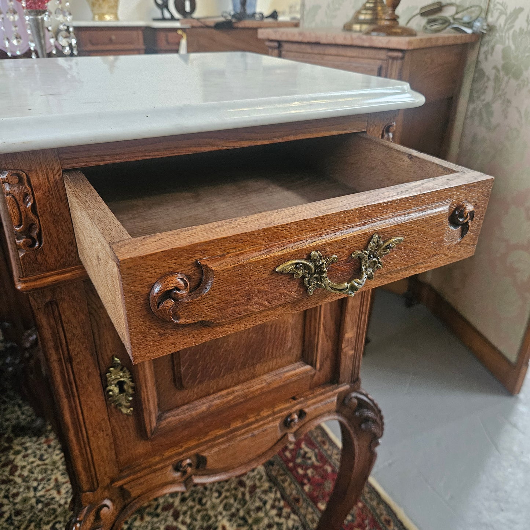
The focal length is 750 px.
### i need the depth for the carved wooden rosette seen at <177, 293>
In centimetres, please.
About 57.4 centimeters

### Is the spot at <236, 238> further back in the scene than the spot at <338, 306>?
No

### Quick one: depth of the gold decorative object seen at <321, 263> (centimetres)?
About 62.8 centimeters

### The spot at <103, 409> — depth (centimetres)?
About 74.0 centimeters

